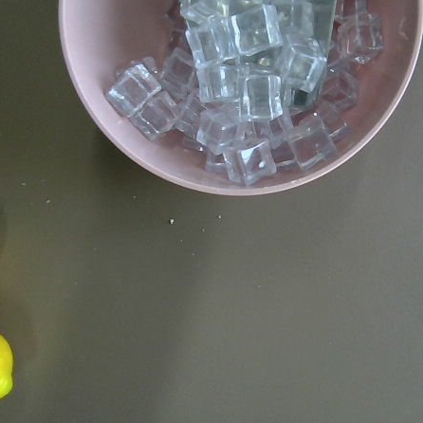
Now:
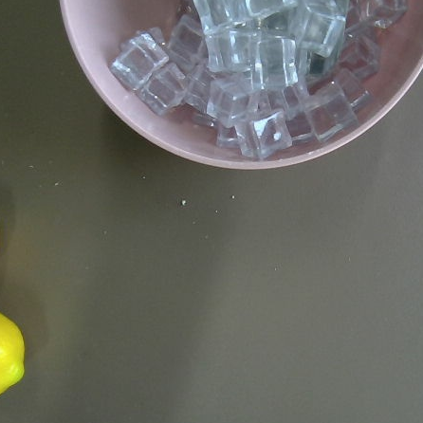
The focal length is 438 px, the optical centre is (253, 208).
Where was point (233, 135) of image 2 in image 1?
[221, 160]
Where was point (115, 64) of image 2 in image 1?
[110, 93]
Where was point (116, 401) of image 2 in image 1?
[102, 414]
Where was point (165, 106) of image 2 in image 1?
[157, 132]
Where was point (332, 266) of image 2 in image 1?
[313, 284]
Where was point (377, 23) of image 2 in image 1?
[357, 59]
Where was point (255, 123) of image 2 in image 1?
[242, 152]
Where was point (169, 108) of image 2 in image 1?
[160, 133]
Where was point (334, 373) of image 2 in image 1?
[314, 386]
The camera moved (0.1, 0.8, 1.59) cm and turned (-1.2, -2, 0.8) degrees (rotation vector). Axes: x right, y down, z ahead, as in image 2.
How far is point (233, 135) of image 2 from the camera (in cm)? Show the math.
Match in image 1: (221, 160)
Lens distortion: small
Without the rotation = (221, 160) rotated by (1.2, 2, -0.8) degrees = (236, 151)
Disparity in y = 151 - 135 = 16 px
Pixels from centre = 151 - 208 = -57 px
Depth = (focal length * move down - pixels from centre * move ahead) / disparity = (438 * 0.8 - (-57) * 1.59) / 16 = (350.4 - (-90.63)) / 16 = 441.03 / 16 = 27.6 cm
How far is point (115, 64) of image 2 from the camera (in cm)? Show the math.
Match in image 1: (110, 93)
Lens distortion: small
Without the rotation = (110, 93) rotated by (1.2, 2, -0.8) degrees = (124, 86)
Disparity in y = 86 - 64 = 22 px
Pixels from centre = 86 - 208 = -122 px
Depth = (focal length * move down - pixels from centre * move ahead) / disparity = (438 * 0.8 - (-122) * 1.59) / 22 = (350.4 - (-193.98)) / 22 = 544.38 / 22 = 24.7 cm
